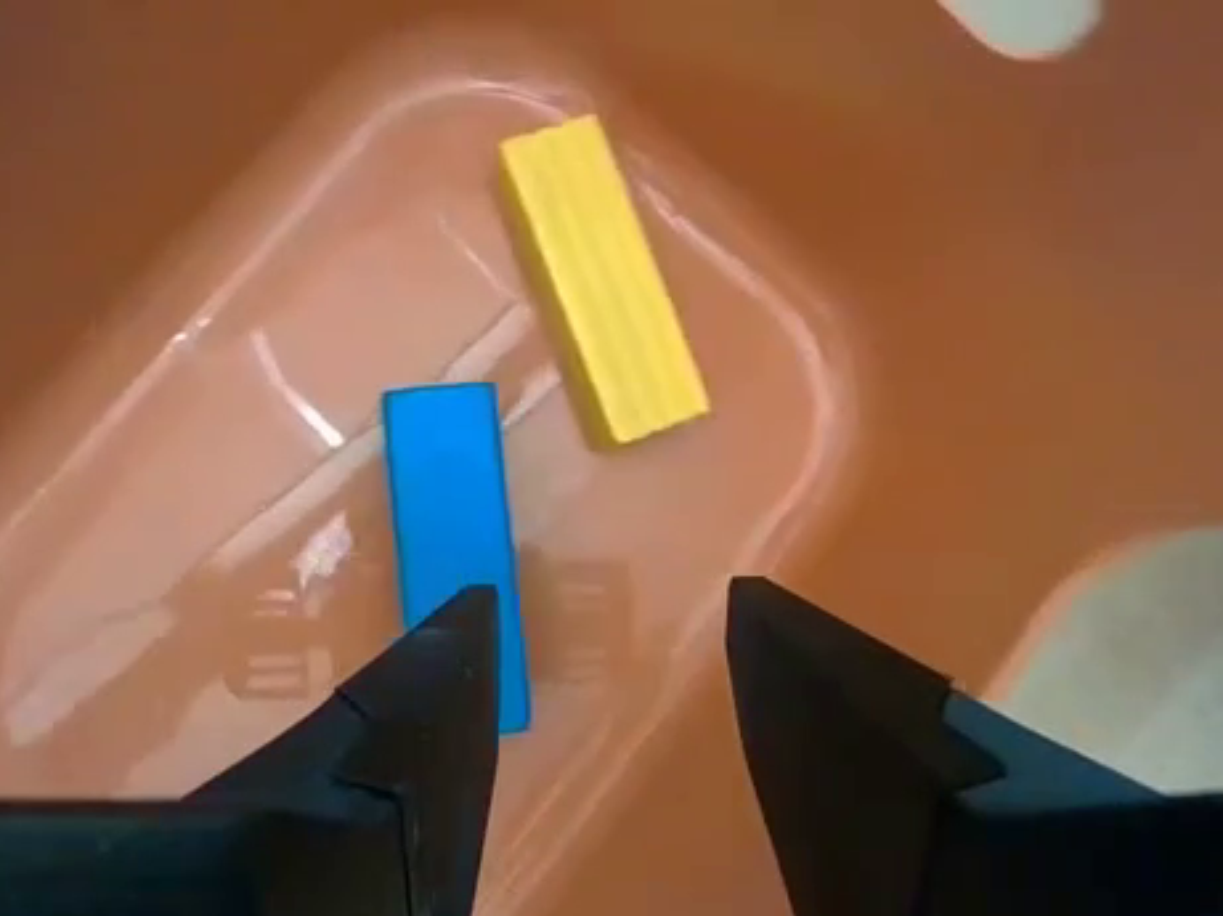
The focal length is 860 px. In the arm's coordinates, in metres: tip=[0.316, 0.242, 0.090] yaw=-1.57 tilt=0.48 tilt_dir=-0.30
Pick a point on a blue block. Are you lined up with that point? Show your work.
Blue block: pixel (441, 415)
Going straight down, the gripper lands at: (512, 611)
Gap right in the image ≈ -0.018 m
Gap up in the image ≈ 0.041 m
Image right, in the arm's axes = (cos(yaw), sin(yaw)) = (cos(-1.57), sin(-1.57)) = (0.001, -1.000)
Image up, in the arm's axes = (-sin(yaw), cos(yaw)) = (1.000, 0.001)
Move = gap right × image right + gap up × image up = -0.018 × (0.001, -1.000) + 0.041 × (1.000, 0.001) = (0.041, 0.018) m
Target = tip + move = (0.316, 0.242) + (0.041, 0.018) = (0.357, 0.260) m
Distance to move = √(0.041² + 0.018²) = 0.045 m
Lined up (within 0.02 m)? 0.045 ≥ 0.02, so no
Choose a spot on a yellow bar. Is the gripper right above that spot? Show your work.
Yellow bar: pixel (630, 367)
Going straight down, the gripper lands at: (512, 611)
Gap right in the image ≈ 0.024 m
Gap up in the image ≈ 0.054 m
Image right, in the arm's axes = (cos(yaw), sin(yaw)) = (cos(-1.57), sin(-1.57)) = (0.001, -1.000)
Image up, in the arm's axes = (-sin(yaw), cos(yaw)) = (1.000, 0.001)
Move = gap right × image right + gap up × image up = 0.024 × (0.001, -1.000) + 0.054 × (1.000, 0.001) = (0.054, -0.024) m
Target = tip + move = (0.316, 0.242) + (0.054, -0.024) = (0.370, 0.218) m
Distance to move = √(0.054² + (-0.024)²) = 0.059 m
Lined up (within 0.02 m)? 0.059 ≥ 0.02, so no
